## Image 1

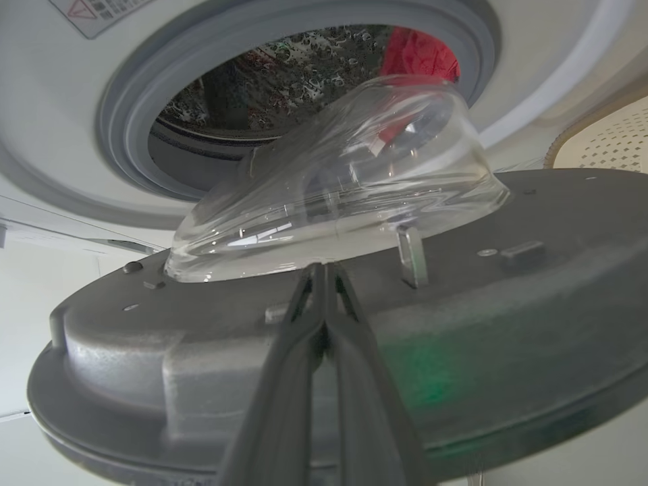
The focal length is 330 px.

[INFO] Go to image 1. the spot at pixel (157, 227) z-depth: 37.2 centimetres
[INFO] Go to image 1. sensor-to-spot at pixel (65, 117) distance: 17.1 centimetres
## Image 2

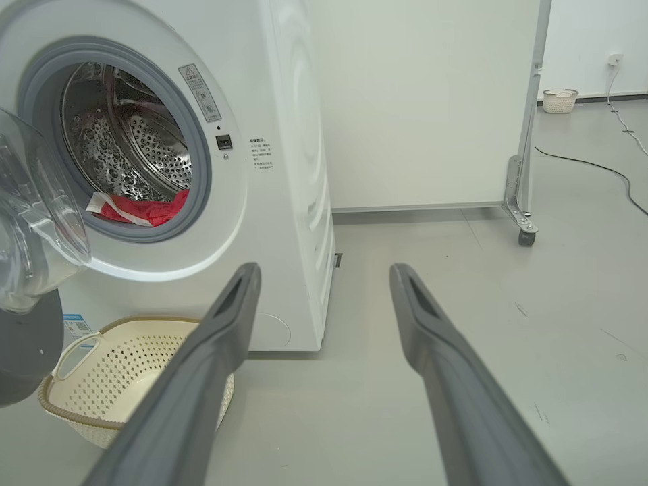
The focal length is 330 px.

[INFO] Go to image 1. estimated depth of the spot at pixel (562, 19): 18.2 centimetres
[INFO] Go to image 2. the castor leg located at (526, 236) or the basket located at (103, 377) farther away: The castor leg
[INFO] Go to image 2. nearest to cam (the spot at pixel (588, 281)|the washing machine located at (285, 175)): The washing machine located at (285, 175)
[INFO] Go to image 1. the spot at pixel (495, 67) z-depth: 21.7 centimetres
